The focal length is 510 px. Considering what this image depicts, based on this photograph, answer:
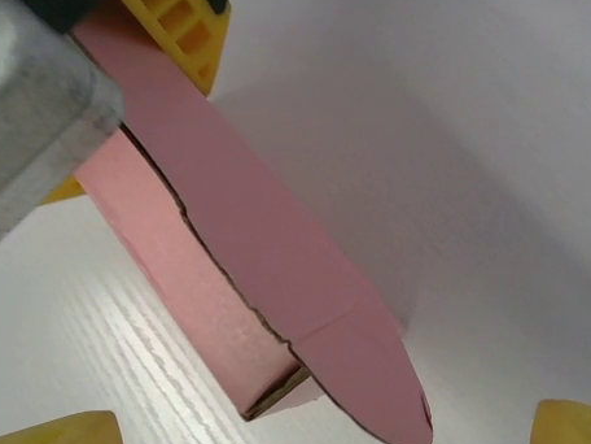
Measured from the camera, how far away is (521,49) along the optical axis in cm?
22.5

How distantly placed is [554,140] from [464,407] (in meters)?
0.118

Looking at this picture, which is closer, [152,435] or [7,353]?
[152,435]

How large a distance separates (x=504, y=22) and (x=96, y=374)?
0.835ft

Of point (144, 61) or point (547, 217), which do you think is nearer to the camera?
point (144, 61)

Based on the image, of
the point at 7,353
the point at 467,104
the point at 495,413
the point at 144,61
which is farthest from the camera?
the point at 7,353

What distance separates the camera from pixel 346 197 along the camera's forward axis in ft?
0.760

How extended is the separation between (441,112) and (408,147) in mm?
22

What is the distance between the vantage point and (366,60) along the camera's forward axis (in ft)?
0.805

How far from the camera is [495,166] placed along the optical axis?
0.710 feet

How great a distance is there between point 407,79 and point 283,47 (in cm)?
6.7

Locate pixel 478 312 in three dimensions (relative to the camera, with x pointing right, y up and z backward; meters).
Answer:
(0.076, -0.037, -0.204)

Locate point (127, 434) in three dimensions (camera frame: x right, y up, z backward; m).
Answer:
(-0.077, -0.098, -0.234)

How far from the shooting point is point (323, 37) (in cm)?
25.5

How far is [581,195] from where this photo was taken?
20.4 centimetres

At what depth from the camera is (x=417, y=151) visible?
0.228 metres

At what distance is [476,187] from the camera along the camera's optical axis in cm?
21.7

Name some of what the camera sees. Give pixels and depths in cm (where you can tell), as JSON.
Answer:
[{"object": "box", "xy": [243, 265]}, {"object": "white table", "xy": [519, 116], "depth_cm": 21.9}]
